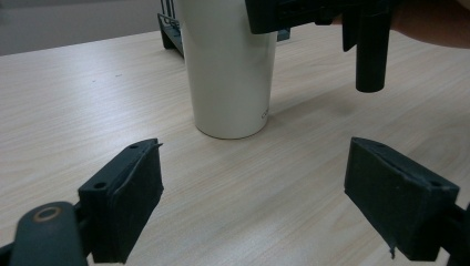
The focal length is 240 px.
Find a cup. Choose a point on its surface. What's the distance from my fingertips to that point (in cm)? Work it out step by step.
Where the fingertips would meet: pixel (255, 149), depth: about 11.4 cm
Cup: pixel (228, 54), depth: about 19.5 cm
Forward = object depth - fingertip depth = 19.5 - 11.4 = 8.1 cm
Right of the fingertips: about -1.5 cm
Down from the fingertips: about -7.1 cm
Distance = sqrt(forward^2 + right^2 + down^2) = sqrt(8.1^2 + (-1.5)^2 + (-7.1)^2) = 10.9 cm
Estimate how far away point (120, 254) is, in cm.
6.7
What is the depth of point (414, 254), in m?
0.07
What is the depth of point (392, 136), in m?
0.24
